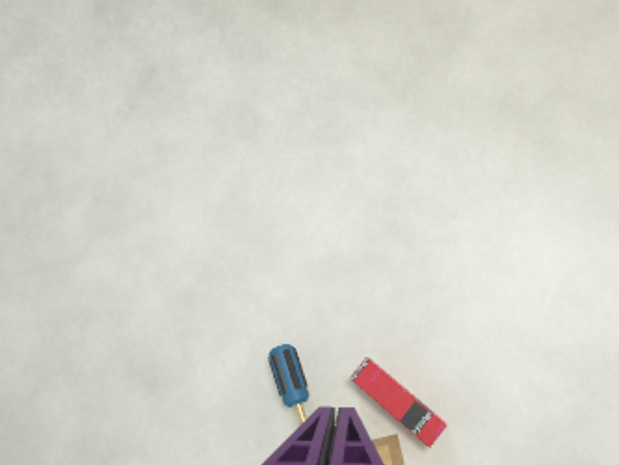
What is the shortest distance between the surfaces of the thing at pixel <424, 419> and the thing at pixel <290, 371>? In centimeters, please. approximately 3.4 centimetres
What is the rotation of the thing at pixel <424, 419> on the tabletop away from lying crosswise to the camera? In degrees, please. approximately 41 deg
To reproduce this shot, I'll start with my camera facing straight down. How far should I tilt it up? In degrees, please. approximately 21 deg
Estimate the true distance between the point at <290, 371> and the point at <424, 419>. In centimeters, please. approximately 10.4 centimetres
